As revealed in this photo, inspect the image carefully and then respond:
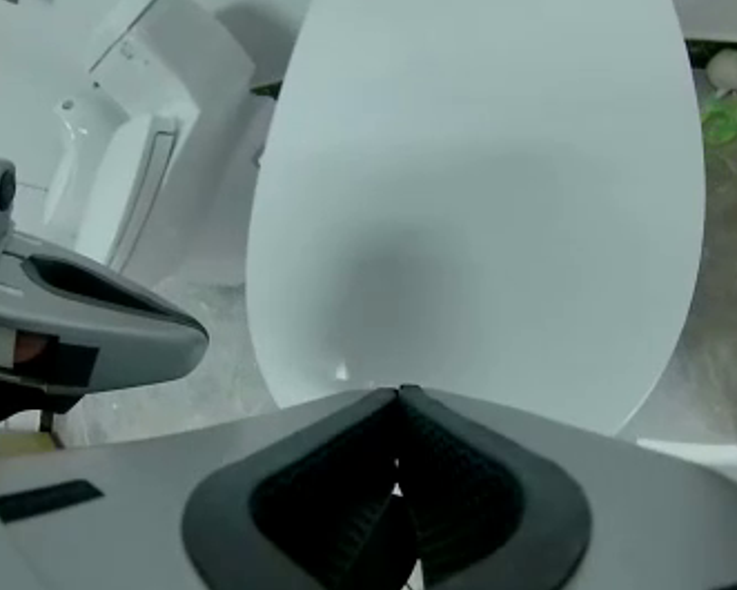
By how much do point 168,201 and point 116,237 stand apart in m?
0.13

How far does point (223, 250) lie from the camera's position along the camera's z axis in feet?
2.94

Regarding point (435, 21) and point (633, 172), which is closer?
point (633, 172)

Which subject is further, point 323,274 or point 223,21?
point 223,21

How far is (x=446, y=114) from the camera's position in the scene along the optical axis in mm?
220

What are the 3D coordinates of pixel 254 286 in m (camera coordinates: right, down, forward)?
(-0.101, -0.006, 0.295)

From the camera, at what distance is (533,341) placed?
17.9cm

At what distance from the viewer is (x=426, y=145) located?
0.744ft

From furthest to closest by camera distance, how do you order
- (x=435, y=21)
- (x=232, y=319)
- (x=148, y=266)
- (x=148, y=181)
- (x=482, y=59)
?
(x=232, y=319) → (x=148, y=266) → (x=148, y=181) → (x=435, y=21) → (x=482, y=59)

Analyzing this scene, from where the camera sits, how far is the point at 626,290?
0.15m

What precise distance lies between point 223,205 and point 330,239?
69.7cm

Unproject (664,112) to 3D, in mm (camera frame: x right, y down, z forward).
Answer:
(183, -105, 141)

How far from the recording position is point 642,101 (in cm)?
14.8

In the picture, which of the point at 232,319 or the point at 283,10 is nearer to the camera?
the point at 283,10

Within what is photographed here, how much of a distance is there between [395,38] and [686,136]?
0.839ft

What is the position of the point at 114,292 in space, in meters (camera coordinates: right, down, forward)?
(-0.128, 0.003, 0.152)

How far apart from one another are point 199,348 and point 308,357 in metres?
0.10

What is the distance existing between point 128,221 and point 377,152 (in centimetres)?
61.2

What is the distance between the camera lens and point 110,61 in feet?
1.92

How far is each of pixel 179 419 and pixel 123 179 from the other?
0.82m

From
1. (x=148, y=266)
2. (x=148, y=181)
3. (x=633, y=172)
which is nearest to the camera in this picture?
(x=633, y=172)

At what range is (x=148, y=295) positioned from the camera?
166 mm

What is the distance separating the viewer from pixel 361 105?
0.862 ft
